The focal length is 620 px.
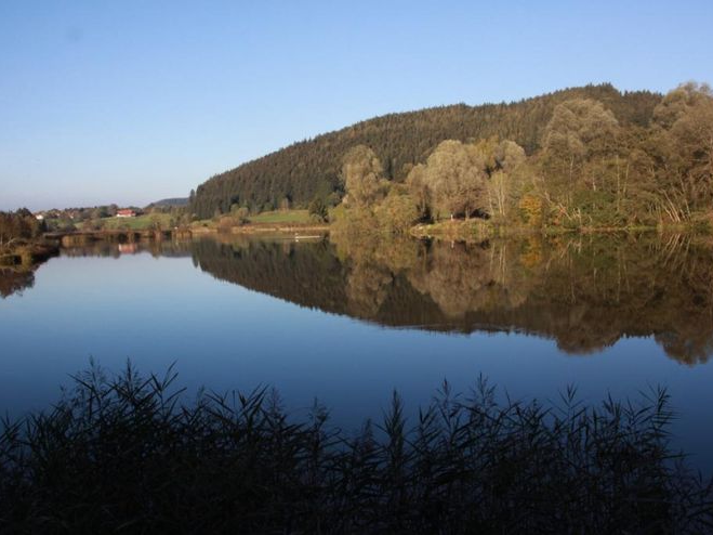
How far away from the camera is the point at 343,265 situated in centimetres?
3457

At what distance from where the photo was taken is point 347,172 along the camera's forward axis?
225ft

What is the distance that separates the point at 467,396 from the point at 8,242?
49.0m

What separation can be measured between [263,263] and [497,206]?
26479 mm

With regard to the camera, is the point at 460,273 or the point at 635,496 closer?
the point at 635,496

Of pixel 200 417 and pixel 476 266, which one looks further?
pixel 476 266

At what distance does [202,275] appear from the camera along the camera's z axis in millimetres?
33840

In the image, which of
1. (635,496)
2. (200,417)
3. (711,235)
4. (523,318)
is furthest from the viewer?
(711,235)

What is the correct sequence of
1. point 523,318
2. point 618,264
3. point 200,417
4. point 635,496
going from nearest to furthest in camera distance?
point 635,496 < point 200,417 < point 523,318 < point 618,264

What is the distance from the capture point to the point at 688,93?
51088mm

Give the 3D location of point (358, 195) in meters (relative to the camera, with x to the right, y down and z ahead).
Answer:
(0.24, -7.84, 67.75)

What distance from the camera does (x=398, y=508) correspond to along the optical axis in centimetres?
529

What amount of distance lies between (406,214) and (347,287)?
131ft

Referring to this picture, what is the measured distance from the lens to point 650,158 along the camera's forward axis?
45.8 metres

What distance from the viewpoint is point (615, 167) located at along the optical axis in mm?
49161

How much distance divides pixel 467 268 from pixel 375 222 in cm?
3730

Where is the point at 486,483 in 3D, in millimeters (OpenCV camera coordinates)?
(1133, 1883, 5410)

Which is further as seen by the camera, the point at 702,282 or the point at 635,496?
the point at 702,282

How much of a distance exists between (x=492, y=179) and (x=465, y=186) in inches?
114

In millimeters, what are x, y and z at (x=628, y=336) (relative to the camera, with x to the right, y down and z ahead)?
(6129, 1550, 13960)

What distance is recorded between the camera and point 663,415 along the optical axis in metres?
7.38

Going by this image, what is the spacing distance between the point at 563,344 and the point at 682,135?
3712 centimetres

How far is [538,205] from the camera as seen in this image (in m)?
52.2
